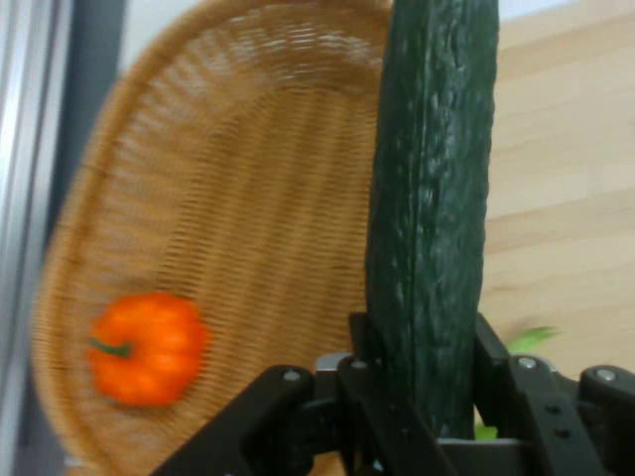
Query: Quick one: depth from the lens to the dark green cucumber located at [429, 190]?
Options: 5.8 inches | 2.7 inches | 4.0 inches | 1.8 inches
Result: 5.8 inches
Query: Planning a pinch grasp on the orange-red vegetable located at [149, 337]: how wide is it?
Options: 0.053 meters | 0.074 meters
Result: 0.074 meters
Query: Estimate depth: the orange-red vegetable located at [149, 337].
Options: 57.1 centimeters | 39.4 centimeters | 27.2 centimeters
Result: 39.4 centimeters
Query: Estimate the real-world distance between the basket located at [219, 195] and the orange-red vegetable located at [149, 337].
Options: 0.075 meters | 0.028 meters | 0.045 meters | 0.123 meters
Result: 0.123 meters
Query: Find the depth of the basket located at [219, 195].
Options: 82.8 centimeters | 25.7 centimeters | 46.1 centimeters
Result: 46.1 centimeters
